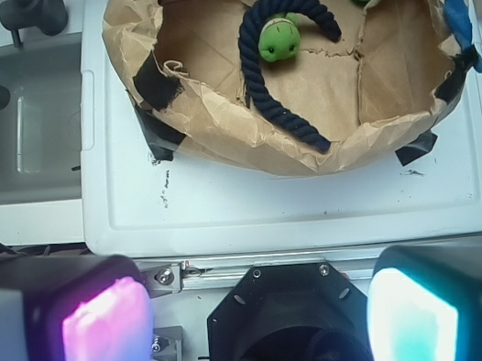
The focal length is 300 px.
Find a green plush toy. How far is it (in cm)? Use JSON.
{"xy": [279, 39], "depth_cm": 25.5}
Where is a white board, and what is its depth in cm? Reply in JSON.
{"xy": [291, 209], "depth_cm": 28.6}
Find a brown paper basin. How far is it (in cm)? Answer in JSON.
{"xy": [191, 118], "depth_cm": 18.2}
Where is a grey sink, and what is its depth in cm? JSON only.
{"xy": [26, 126], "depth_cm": 37.8}
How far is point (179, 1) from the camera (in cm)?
30.4
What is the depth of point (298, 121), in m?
0.271
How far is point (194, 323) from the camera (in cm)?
28.1
